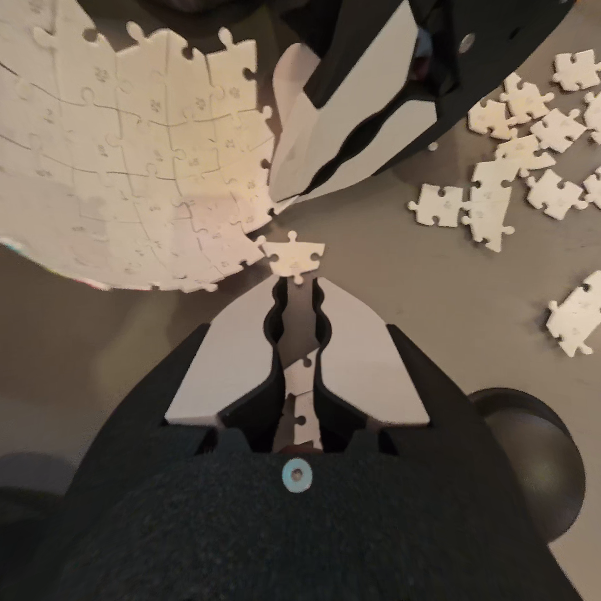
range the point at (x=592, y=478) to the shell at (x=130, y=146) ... 328 mm
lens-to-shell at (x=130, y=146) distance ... 128 mm
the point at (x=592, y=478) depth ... 156 mm
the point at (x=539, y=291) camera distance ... 166 mm
